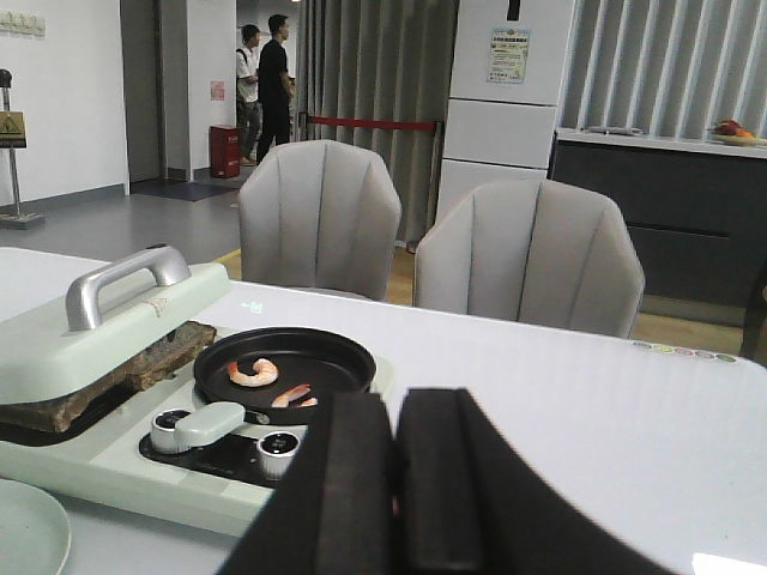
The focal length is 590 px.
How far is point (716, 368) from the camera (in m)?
0.809
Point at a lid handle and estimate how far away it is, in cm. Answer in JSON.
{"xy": [163, 260], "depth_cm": 53.9}
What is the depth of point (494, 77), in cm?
312.3
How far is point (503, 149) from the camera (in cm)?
320.7
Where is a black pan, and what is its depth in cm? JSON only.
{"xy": [324, 359], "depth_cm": 60.5}
